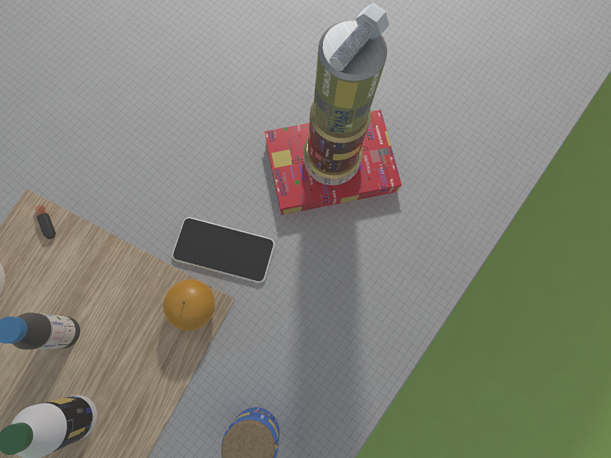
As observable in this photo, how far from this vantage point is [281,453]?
0.63 meters

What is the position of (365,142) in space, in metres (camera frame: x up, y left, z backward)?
(0.132, -0.091, -0.707)

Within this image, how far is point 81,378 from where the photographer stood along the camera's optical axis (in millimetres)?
645

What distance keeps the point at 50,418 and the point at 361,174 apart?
50.5 cm

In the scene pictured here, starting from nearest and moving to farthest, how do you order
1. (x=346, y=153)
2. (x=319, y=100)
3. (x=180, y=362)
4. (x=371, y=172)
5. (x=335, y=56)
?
(x=335, y=56), (x=319, y=100), (x=346, y=153), (x=180, y=362), (x=371, y=172)

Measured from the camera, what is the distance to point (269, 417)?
23.56 inches

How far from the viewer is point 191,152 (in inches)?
28.77

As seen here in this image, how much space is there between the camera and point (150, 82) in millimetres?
758

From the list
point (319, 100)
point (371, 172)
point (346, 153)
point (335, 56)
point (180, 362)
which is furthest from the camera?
point (371, 172)

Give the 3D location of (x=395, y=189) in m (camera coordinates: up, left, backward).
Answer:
(0.060, -0.136, -0.708)

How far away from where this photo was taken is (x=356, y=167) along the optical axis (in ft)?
2.17

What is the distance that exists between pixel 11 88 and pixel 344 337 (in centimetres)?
65.8

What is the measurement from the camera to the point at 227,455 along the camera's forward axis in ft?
1.74

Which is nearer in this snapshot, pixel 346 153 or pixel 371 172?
pixel 346 153

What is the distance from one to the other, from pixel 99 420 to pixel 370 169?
20.33 inches

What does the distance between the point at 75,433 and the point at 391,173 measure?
54.5 centimetres

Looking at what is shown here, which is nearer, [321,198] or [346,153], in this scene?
[346,153]

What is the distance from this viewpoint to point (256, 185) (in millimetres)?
720

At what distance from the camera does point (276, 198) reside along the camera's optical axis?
2.349 feet

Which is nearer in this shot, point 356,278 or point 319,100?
point 319,100

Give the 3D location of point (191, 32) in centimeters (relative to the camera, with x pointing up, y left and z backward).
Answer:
(33.0, 19.2, -78.2)

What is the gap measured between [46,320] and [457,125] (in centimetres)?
65.5

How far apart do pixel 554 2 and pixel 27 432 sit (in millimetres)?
1004
